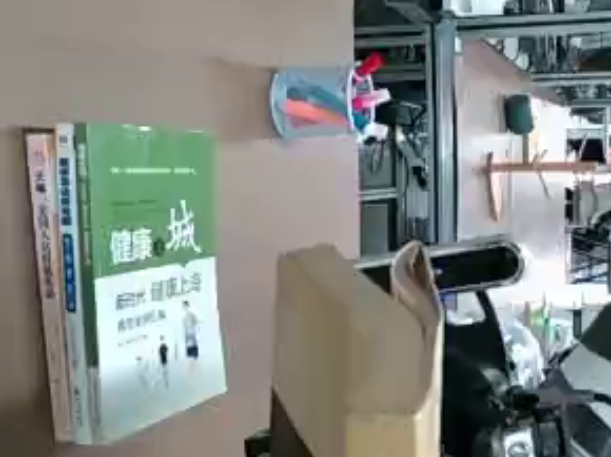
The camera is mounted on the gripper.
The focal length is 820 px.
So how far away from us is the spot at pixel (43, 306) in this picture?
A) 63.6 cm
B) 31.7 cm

A) 63.6 cm

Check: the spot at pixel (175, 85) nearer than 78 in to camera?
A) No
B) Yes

B) Yes

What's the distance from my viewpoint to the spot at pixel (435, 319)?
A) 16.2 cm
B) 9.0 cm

A) 16.2 cm

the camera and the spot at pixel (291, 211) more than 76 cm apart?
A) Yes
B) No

A) Yes

